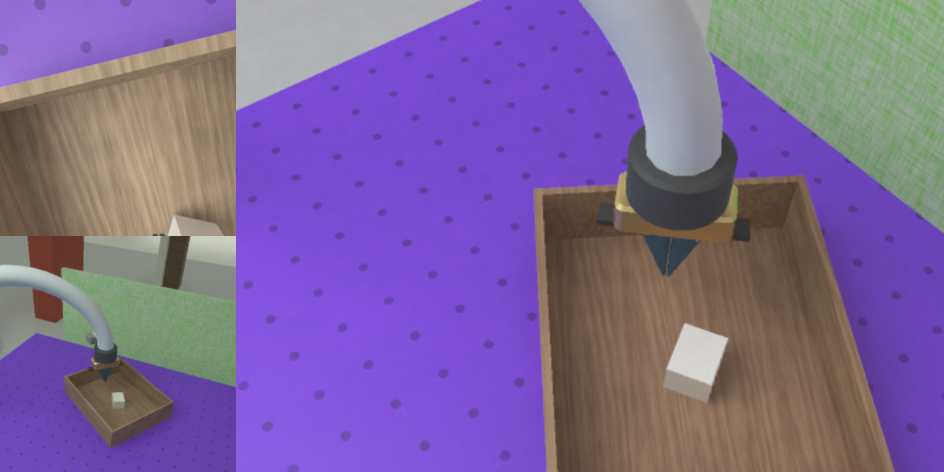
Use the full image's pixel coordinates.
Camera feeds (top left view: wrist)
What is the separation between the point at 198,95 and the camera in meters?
0.160

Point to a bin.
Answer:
(178,153)

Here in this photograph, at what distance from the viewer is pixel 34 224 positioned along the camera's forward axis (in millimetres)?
166

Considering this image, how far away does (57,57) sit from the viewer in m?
0.169

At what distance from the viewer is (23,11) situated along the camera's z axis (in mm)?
168

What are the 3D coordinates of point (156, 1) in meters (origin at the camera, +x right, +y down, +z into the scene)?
(0.027, -0.079, 0.160)

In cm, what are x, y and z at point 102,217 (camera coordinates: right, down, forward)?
(-1.1, 7.8, 17.4)

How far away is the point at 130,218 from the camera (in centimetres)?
17.3

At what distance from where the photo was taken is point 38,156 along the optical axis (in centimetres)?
17.3

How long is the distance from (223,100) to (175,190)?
0.075m

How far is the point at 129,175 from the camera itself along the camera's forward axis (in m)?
0.170

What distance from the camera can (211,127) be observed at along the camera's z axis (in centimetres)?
16.2
